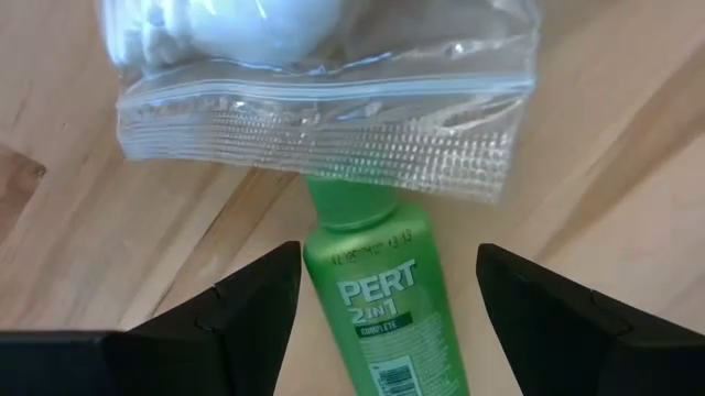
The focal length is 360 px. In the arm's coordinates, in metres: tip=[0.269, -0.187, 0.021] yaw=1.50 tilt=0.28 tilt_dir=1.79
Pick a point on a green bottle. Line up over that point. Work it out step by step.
Green bottle: at (373, 292)
Where the gripper would land: (388, 263)
Error right in the image ≈ -0.009 m
Error up in the image ≈ -0.001 m
Image right, in the arm's axes = (cos(yaw), sin(yaw)) = (cos(1.50), sin(1.50)) = (0.071, 0.997)
Image up, in the arm's axes = (-sin(yaw), cos(yaw)) = (-0.997, 0.071)
Move = error right × image right + error up × image up = -0.009 × (0.071, 0.997) + (-0.001) × (-0.997, 0.071) = (0.000, -0.009) m
Target = tip + move = (0.269, -0.187) + (0.000, -0.009) = (0.269, -0.196) m
Distance to move = √(0.000² + (-0.009)²) = 0.009 m
Lined up before moving (within 0.02 m)? 0.009 < 0.02, so yes
